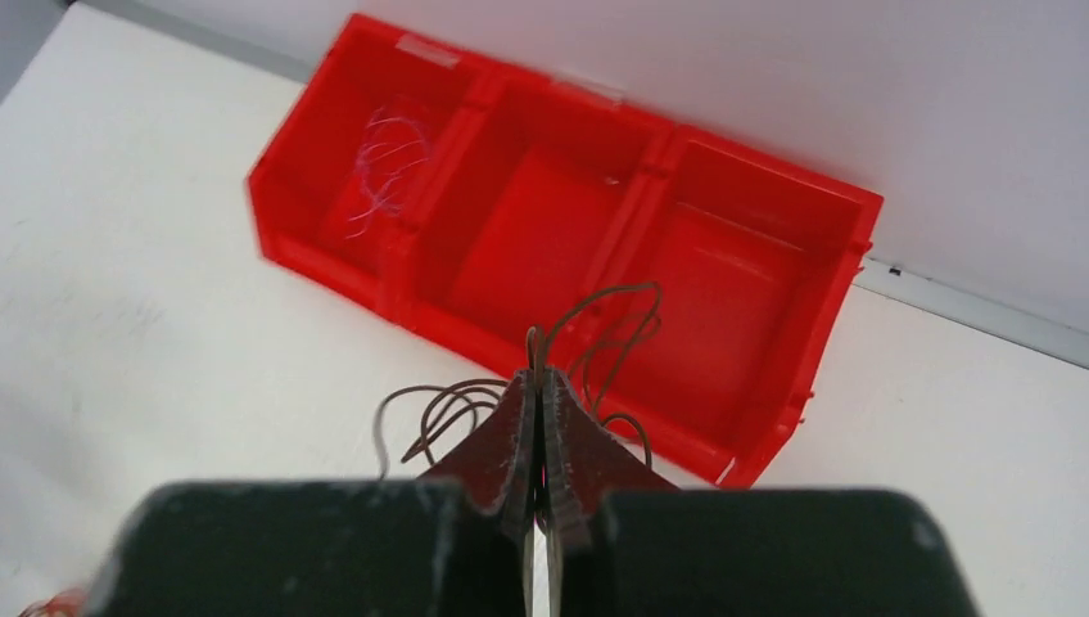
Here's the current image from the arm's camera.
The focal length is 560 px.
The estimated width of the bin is 18.0cm.
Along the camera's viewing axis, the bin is 37.7cm out.
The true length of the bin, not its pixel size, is 35.7cm.
